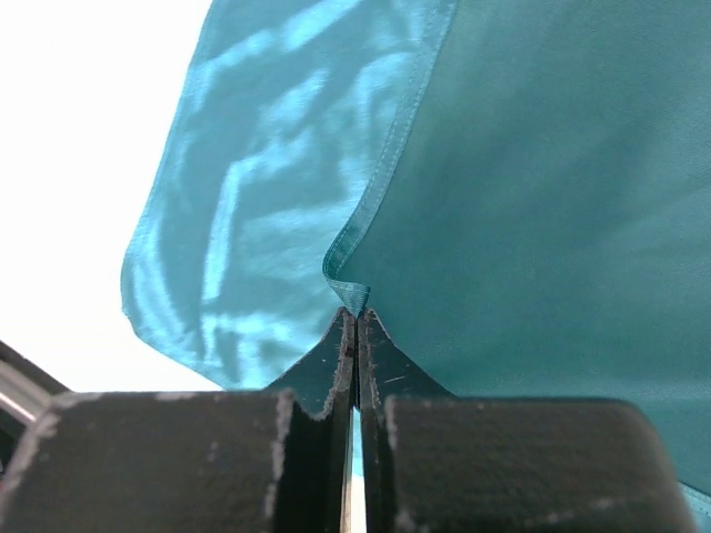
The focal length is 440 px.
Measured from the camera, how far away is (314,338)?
0.672 feet

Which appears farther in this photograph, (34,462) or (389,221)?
(389,221)

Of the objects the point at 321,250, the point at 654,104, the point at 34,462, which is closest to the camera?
the point at 34,462

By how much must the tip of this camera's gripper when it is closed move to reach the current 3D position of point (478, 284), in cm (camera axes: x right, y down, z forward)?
(4.7, -1.1, 1.9)

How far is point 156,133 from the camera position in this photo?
0.215 metres

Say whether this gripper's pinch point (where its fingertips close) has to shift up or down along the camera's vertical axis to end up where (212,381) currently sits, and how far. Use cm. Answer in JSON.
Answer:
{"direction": "down", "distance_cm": 4.5}

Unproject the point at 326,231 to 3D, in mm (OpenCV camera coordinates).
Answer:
(-15, -17, 193)

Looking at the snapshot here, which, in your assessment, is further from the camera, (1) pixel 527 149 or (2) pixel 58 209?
(2) pixel 58 209

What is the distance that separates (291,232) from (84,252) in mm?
136

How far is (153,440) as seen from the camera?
1.29 inches

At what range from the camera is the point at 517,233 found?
6.50 inches

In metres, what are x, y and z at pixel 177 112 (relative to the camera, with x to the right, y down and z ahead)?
(-0.089, -0.076, 0.209)

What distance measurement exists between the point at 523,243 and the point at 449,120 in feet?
0.181

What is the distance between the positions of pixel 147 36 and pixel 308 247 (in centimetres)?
12.8

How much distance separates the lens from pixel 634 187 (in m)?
0.153

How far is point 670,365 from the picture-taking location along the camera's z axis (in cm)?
15.3

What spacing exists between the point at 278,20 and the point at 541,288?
0.154 m

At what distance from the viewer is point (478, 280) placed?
0.168 metres

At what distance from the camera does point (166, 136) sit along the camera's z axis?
0.214 metres

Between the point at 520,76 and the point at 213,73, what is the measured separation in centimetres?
13.3

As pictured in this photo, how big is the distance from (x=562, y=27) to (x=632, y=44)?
0.024 m

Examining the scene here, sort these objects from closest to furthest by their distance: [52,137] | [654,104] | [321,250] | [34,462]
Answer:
1. [34,462]
2. [654,104]
3. [321,250]
4. [52,137]

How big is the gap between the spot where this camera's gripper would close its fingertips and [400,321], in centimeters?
2.7

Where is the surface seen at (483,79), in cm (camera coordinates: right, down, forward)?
(4.6, -7.1, 16.0)

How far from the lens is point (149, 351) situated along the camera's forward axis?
251mm

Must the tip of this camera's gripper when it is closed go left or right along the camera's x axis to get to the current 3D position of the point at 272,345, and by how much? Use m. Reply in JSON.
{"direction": "left", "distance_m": 0.041}
